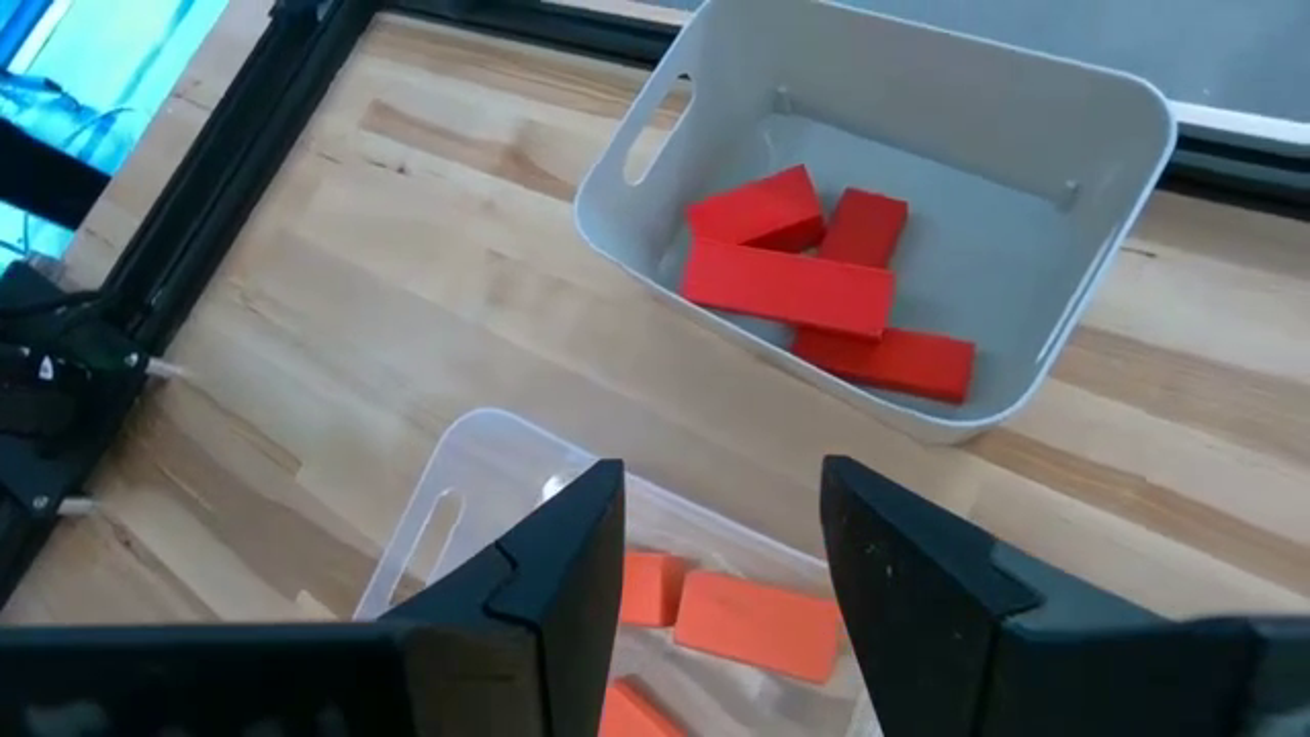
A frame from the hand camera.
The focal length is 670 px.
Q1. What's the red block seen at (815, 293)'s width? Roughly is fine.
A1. 3cm wide.

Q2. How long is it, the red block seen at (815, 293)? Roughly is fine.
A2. Maybe 9cm.

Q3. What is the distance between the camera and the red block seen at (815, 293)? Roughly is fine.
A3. I'd say 29cm.

